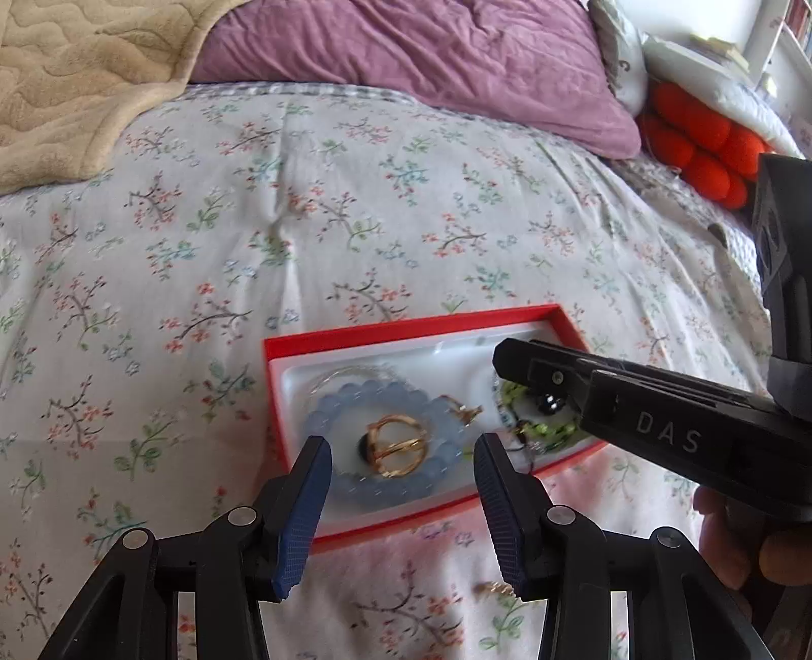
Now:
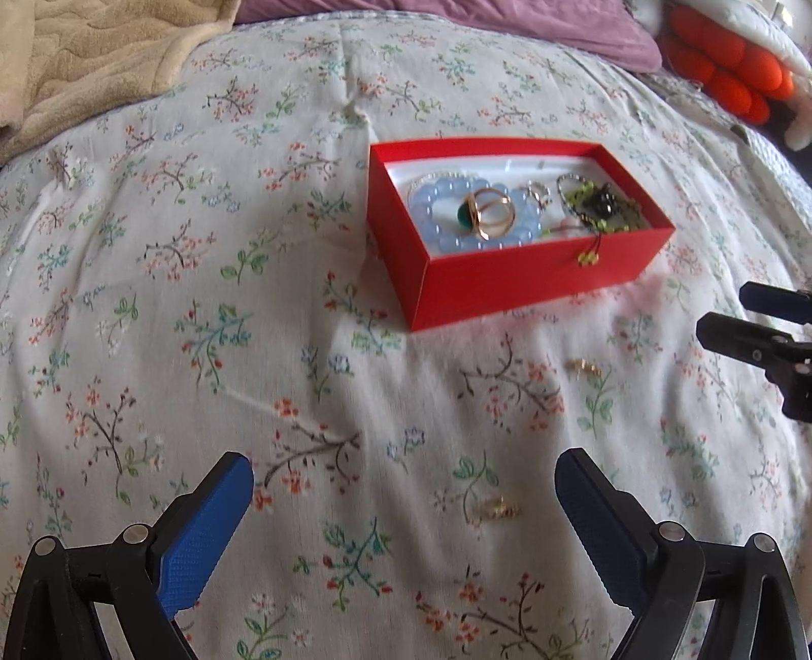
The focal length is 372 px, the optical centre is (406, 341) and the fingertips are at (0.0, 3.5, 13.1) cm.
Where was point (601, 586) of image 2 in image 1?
out of view
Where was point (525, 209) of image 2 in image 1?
[444, 427]
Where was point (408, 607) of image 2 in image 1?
out of view
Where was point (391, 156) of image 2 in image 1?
[285, 351]
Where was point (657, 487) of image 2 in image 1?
out of view
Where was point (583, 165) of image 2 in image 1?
[533, 332]
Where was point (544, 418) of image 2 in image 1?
[440, 650]
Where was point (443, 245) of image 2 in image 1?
[334, 493]
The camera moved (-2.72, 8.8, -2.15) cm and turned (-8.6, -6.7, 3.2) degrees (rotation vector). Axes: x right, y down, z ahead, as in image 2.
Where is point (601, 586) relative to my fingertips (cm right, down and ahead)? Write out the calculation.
In image 1: out of view, so can't triangulate
Depth ≈ 13.1 cm
Right of the camera ≈ 9.4 cm
Down from the camera ≈ 11.8 cm
From the fingertips = (right, down, depth) - fingertips = (9.4, 11.8, 13.1) - (0.0, 3.5, 13.1) = (9.4, 8.3, 0.0) cm
Between the fingers? no
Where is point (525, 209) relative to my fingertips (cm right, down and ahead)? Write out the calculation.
In image 1: (444, 427)
Lens distortion: too large to triangulate
Depth ≈ 19.4 cm
Right of the camera ≈ 6.7 cm
Down from the camera ≈ -7.5 cm
From the fingertips = (right, down, depth) - fingertips = (6.7, -7.5, 19.4) - (0.0, 3.5, 13.1) = (6.7, -11.0, 6.3) cm
Between the fingers? no
